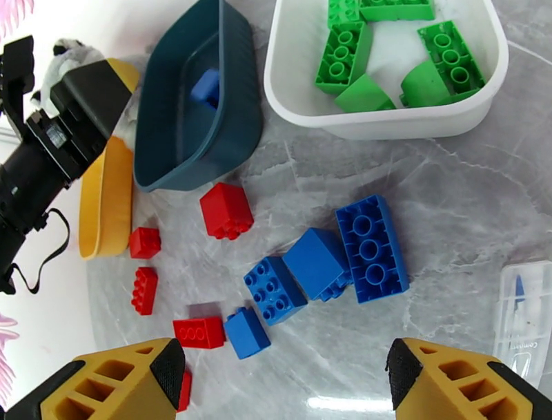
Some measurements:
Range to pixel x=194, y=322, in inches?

10.9 inches.

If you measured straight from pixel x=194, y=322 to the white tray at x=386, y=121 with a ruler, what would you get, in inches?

10.1 inches.

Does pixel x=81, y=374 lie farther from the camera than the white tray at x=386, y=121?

No.

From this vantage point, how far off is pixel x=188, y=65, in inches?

14.8 inches.

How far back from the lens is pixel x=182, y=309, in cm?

32.3 centimeters.

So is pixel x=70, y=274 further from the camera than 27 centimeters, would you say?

Yes.

